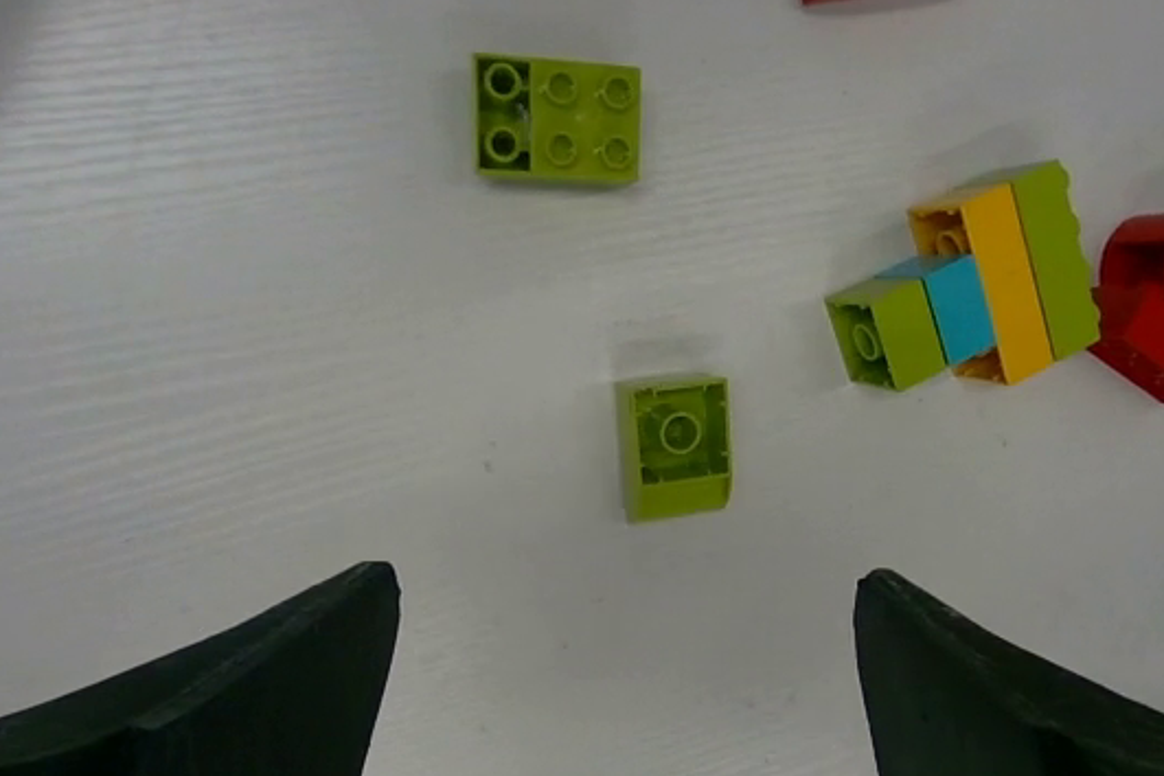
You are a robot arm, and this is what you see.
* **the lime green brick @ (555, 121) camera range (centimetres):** 23.5
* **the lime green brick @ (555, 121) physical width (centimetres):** 3.1
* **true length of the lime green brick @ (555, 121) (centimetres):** 4.5
